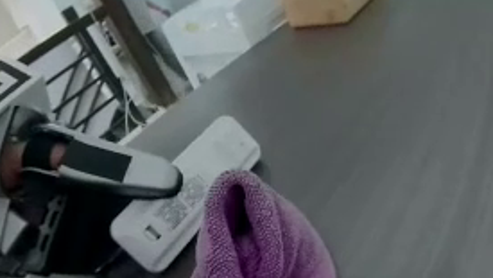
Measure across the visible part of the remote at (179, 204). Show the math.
Physical span ~ 12.4 cm
Endpoints: (130, 255), (248, 134)
Span in the image = sqrt((248 - 130)**2 + (255 - 134)**2) = 169 px
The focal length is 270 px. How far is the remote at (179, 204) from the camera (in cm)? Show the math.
Distance from the camera = focal length * physical span / span in the image = 270 * 12.4 / 169 = 19.8 cm
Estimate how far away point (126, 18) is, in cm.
176.3
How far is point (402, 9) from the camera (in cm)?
38.0
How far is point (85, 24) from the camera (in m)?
1.60
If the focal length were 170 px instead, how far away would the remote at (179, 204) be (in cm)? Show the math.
Distance from the camera = focal length * physical span / span in the image = 170 * 12.4 / 169 = 12.5 cm
